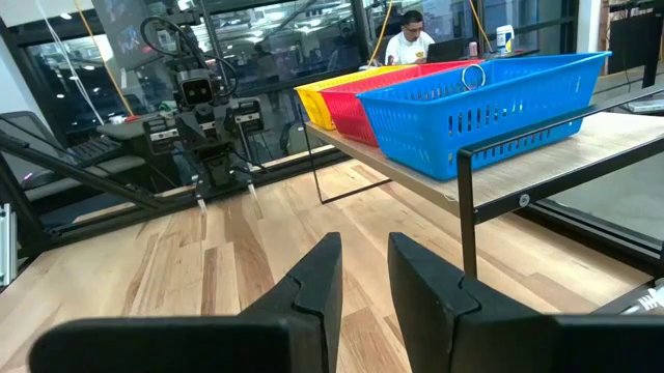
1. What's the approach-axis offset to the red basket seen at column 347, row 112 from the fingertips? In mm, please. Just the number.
267
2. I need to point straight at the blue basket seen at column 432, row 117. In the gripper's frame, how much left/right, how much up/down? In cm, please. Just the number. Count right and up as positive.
[4.3, 2.5]
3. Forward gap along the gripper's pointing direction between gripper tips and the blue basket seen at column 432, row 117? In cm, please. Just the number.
10.4
